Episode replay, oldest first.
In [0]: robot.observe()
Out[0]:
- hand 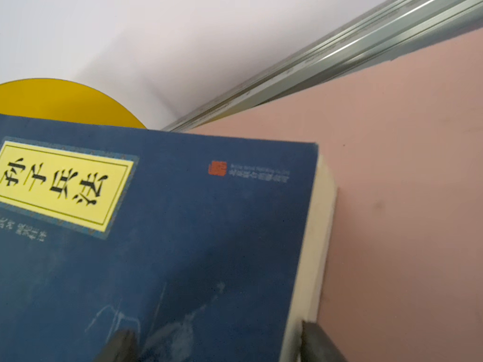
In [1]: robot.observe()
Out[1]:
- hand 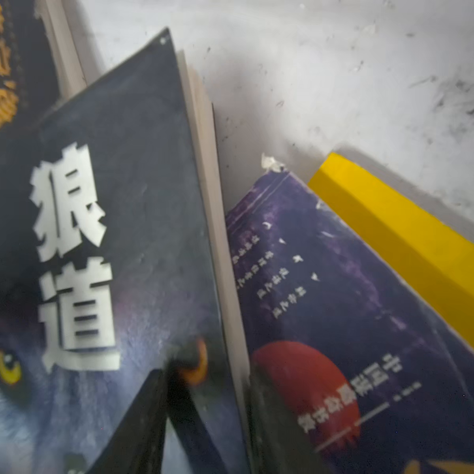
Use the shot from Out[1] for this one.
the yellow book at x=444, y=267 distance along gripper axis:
0.6 inches.
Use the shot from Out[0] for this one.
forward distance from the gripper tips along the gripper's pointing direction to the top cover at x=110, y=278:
0.9 inches.
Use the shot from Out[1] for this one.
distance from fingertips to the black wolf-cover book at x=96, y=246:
2.6 inches.
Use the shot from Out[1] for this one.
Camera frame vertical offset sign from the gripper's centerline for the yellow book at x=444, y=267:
Up.
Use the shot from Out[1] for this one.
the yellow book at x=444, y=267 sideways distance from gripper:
3.4 inches to the right.
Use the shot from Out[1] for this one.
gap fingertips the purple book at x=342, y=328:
2.0 inches.
